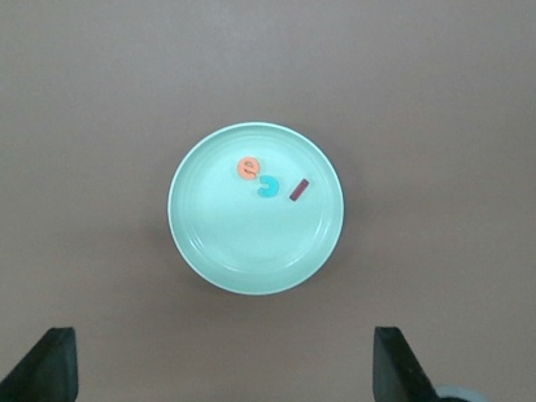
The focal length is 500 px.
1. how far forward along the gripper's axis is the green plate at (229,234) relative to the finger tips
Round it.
Approximately 42 centimeters.
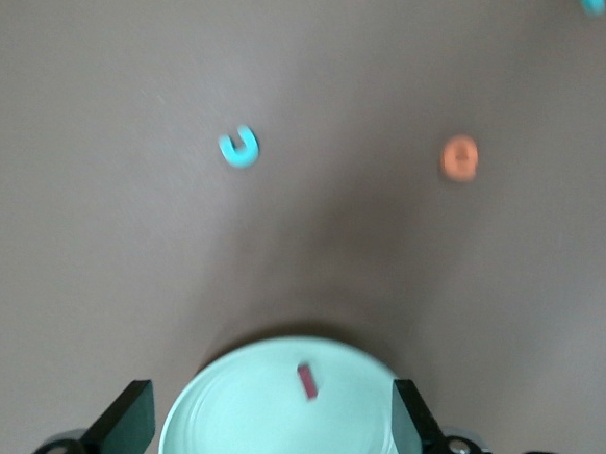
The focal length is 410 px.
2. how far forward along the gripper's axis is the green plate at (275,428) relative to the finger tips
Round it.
Approximately 14 centimeters.
